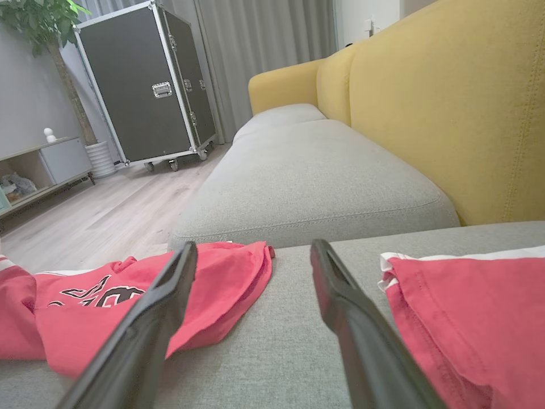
is the camera less than 3.7 m away from the surface at <38, 124>
A: No
B: Yes

B

Can you tell how far the surface at <110, 144> is from the camera?
A: 5.15 m
B: 3.43 m

B

Not the pixel distance, the real one: how far is the surface at <104, 42> from the surface at <38, 124>?
A: 1.08 m
B: 1.51 m
C: 2.12 m

A

Of the two, the surface at <431, 180> and the surface at <104, 42>, which one is farther back?
A: the surface at <431, 180>
B: the surface at <104, 42>

B

Okay, how far behind the surface at <516, 134> does the surface at <124, 120> sit?
A: 9.53 m
B: 4.34 m
C: 20.91 m
D: 1.98 m

D

How far away does the surface at <428, 141> sit from the point where this was shot?
A: 0.40 m
B: 0.64 m

B

What's the length of the vector from the surface at <431, 180> to the surface at <124, 120>?
A: 2.50 m
B: 1.67 m
C: 3.74 m

A

